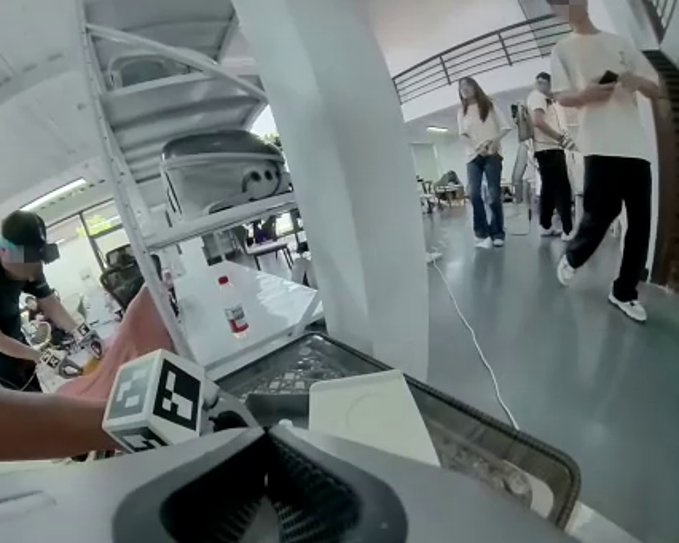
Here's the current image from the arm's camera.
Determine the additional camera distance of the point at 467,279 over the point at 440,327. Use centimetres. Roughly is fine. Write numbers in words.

fifty centimetres

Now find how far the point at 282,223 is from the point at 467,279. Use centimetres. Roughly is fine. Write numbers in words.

three hundred fifty centimetres

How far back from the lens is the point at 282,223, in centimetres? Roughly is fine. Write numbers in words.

four hundred forty-seven centimetres

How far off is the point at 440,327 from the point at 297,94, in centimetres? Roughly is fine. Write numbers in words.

one hundred fourteen centimetres

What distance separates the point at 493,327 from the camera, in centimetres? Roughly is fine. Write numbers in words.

one hundred thirteen centimetres

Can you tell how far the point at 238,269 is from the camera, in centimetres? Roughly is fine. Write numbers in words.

one hundred eighty-five centimetres

